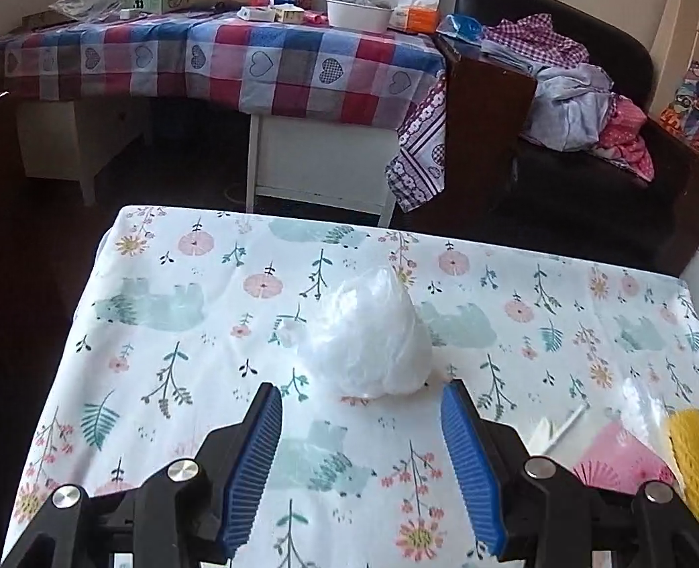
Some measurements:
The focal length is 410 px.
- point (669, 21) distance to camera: 100.0cm.
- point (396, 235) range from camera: 29.6cm.
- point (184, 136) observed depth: 141.2cm.
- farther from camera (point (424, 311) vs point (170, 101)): Point (170, 101).
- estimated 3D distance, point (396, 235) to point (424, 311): 6.5cm.
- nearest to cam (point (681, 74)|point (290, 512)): Point (290, 512).
